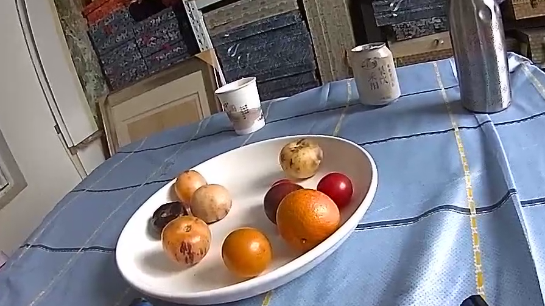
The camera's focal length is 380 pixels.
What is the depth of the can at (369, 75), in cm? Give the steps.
Physical size: about 6.4 cm
Edges: (354, 79), (396, 69)
Size in the image = sqrt((396 - 354)^2 + (79 - 69)^2) = 43 px
Distance from the camera = focal length * physical size / size in the image = 380 * 6.4 / 43 = 56.6 cm
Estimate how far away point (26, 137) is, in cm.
122.6
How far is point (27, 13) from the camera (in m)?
1.154
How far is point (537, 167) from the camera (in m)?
0.304
